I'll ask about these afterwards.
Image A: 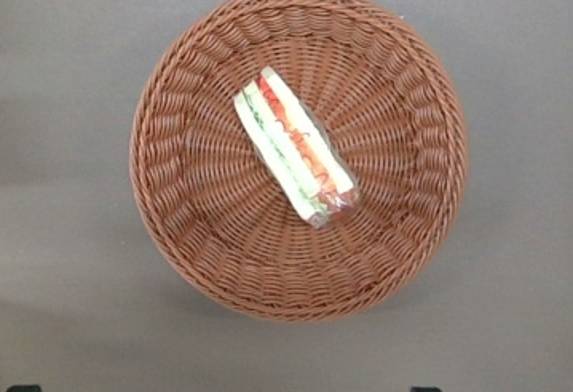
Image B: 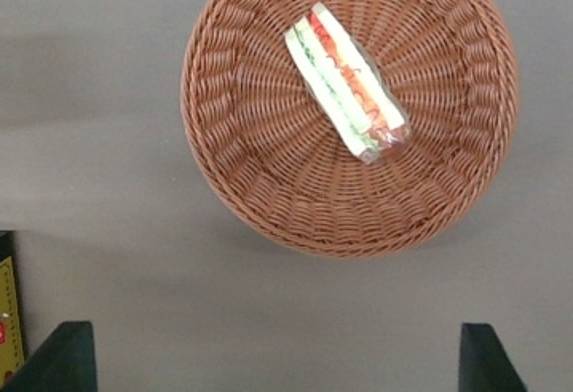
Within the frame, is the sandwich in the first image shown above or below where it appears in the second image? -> below
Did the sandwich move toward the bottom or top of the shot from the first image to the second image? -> top
